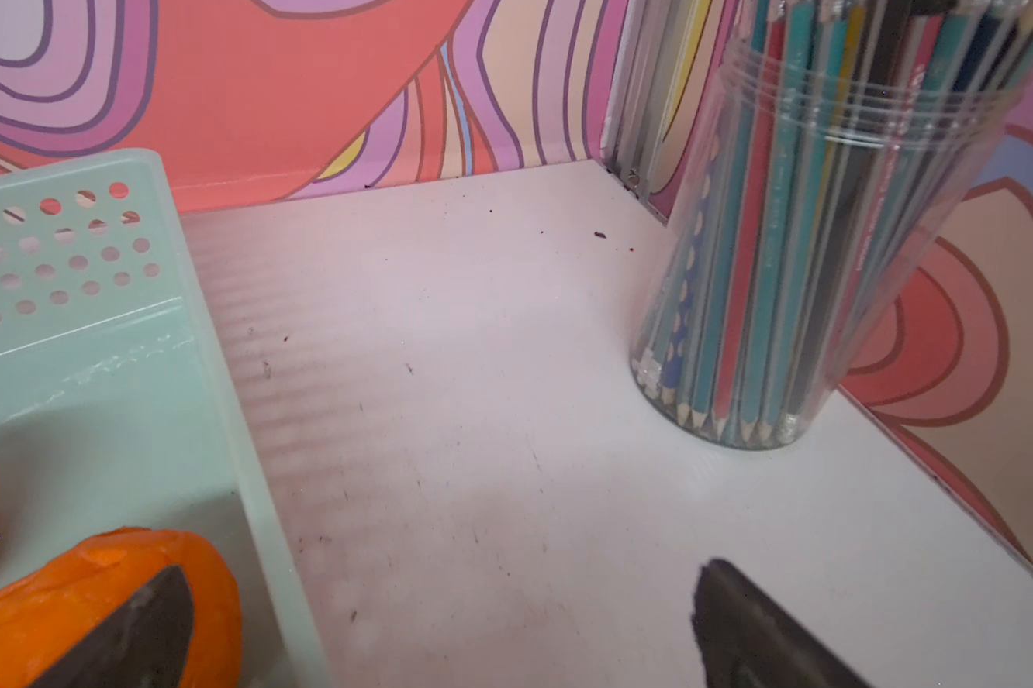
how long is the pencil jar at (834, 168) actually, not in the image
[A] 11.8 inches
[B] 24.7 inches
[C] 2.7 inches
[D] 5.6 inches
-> D
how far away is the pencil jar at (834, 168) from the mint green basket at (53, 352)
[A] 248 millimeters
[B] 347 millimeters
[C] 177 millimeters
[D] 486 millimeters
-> B
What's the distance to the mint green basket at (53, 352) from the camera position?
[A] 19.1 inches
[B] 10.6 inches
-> B
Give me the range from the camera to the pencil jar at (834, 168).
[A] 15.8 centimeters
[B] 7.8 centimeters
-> A
